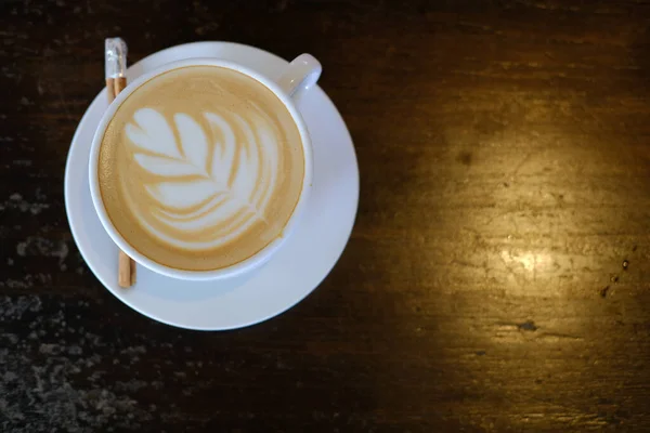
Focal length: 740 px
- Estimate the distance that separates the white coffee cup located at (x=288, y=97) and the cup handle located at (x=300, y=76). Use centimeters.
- 1.3 cm
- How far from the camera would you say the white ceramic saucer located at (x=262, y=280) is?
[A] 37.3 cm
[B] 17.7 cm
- [A] 37.3 cm
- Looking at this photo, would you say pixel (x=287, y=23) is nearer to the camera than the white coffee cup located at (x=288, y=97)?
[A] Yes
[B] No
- [B] No
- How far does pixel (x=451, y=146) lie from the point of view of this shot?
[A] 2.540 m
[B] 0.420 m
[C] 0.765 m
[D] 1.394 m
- [B] 0.420 m
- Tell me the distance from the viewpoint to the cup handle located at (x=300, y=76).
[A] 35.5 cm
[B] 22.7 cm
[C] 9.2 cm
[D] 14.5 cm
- [A] 35.5 cm
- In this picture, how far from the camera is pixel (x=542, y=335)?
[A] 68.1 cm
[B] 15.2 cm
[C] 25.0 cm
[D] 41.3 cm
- [D] 41.3 cm
